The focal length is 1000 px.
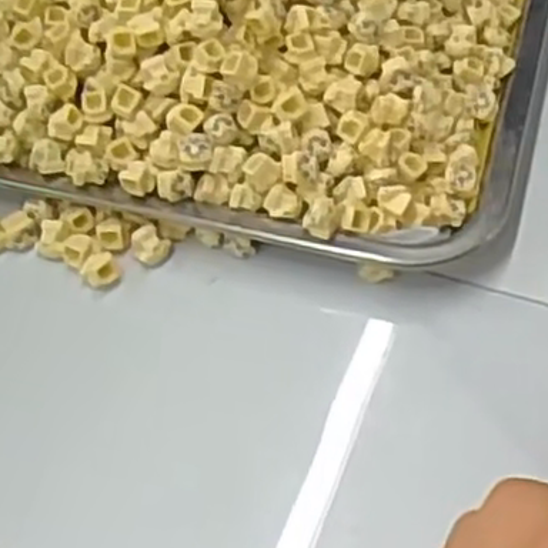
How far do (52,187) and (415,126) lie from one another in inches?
6.45

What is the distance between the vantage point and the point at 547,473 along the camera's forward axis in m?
0.370

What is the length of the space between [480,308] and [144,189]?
149 mm

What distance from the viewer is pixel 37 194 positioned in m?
0.444

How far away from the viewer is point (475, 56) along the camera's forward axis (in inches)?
18.19

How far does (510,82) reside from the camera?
0.458 m

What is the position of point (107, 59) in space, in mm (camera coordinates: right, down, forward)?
(-73, -94, 429)

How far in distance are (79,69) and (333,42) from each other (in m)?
0.114

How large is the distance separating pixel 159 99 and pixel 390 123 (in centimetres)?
10.1

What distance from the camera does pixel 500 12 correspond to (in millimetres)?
487

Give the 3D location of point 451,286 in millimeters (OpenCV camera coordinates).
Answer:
(74, 4, 420)

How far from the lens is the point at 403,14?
45.7 centimetres

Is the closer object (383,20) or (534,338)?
(534,338)

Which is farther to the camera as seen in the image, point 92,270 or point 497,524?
point 92,270

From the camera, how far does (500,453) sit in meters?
0.375

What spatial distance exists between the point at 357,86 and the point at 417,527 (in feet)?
0.590

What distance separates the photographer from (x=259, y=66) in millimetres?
437

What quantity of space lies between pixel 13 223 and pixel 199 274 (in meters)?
0.087

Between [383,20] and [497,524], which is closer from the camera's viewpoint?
[497,524]

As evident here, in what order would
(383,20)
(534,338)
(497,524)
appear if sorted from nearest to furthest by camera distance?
(497,524) → (534,338) → (383,20)

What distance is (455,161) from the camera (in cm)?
43.2

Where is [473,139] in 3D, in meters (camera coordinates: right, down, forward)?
(0.091, -0.062, 0.454)

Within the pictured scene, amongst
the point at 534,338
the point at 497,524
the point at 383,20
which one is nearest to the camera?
the point at 497,524
